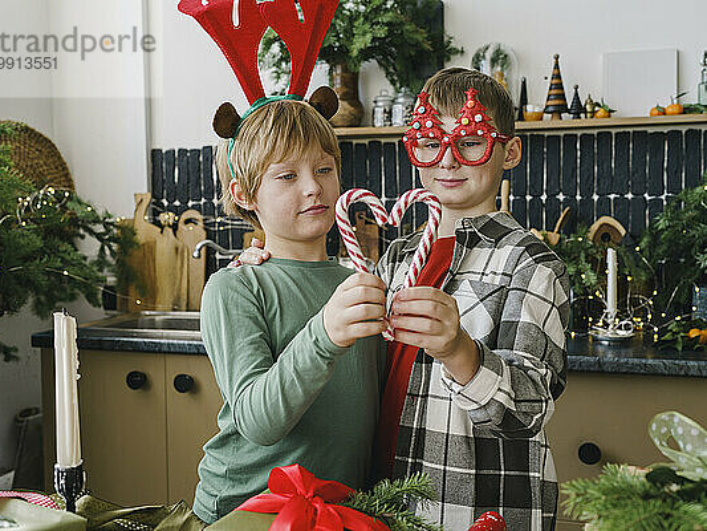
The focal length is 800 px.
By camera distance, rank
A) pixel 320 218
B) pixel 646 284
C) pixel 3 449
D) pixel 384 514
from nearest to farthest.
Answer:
pixel 384 514, pixel 320 218, pixel 646 284, pixel 3 449

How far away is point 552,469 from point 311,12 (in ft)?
2.49

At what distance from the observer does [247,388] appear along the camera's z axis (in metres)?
0.94

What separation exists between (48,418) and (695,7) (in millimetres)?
2381

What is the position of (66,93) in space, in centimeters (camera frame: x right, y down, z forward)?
(-113, -68, 317)

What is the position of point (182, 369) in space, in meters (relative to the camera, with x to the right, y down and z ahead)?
(-0.50, 0.31, 2.37)

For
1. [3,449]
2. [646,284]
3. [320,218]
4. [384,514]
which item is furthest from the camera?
[3,449]

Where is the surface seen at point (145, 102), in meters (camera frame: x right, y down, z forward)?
(-0.80, -0.62, 3.08)

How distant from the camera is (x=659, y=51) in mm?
2517

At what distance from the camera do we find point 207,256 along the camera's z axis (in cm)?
298

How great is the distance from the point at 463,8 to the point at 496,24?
127 mm

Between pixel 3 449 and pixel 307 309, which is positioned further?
pixel 3 449

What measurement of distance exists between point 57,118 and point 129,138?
33 centimetres

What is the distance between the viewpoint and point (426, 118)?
3.91 feet

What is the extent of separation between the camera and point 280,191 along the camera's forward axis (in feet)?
3.37

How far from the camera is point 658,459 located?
2.00m

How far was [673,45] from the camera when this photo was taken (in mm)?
2518

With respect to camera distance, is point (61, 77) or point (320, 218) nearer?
point (320, 218)

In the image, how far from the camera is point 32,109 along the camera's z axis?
3064 mm

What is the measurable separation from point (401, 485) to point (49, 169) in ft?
8.17

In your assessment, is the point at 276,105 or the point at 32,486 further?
the point at 32,486

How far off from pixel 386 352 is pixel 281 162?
13.6 inches

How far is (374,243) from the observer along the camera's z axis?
279cm
